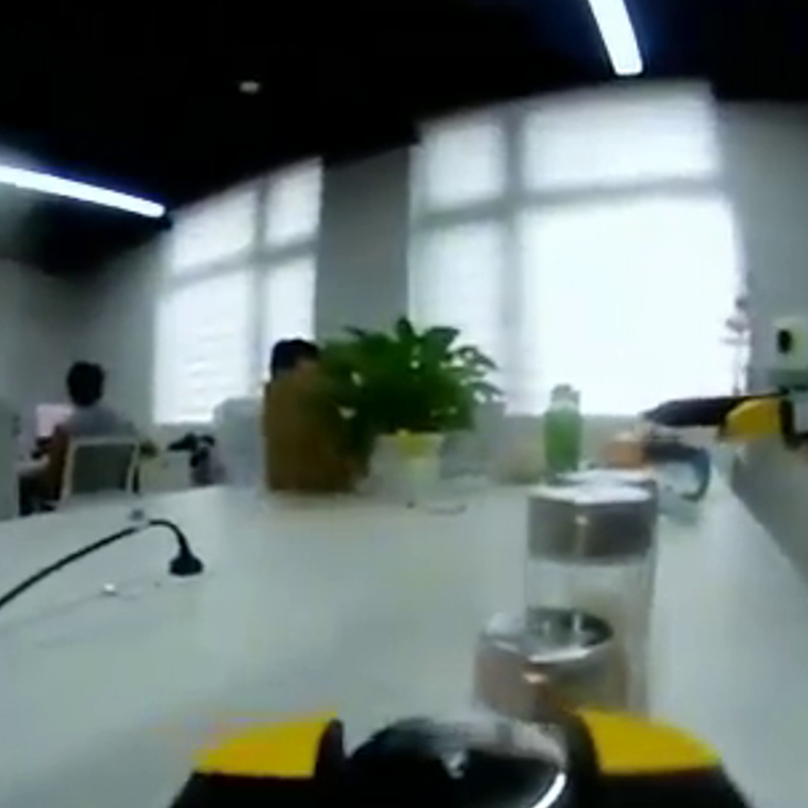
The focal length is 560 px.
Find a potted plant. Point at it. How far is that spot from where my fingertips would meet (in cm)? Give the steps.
Where the fingertips would meet: at (448, 689), depth ~ 12.4 cm
Potted plant: at (405, 386), depth ~ 107.9 cm
Forward = object depth - fingertip depth = 107.9 - 12.4 = 95.5 cm
Right of the fingertips ~ -10.3 cm
Down from the fingertips ~ -22.1 cm
Distance = sqrt(forward**2 + right**2 + down**2) = sqrt(95.5**2 + (-10.3)**2 + (-22.1)**2) = 98.6 cm
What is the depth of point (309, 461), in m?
1.214
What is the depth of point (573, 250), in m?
2.618
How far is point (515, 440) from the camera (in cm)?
143.6
